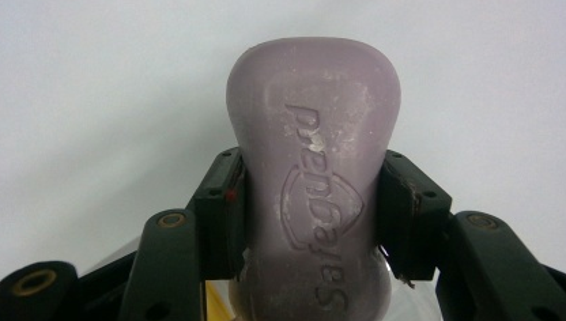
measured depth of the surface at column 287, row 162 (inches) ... 3
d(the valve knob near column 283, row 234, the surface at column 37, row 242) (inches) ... valve knob not found
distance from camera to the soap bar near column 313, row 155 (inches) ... 3
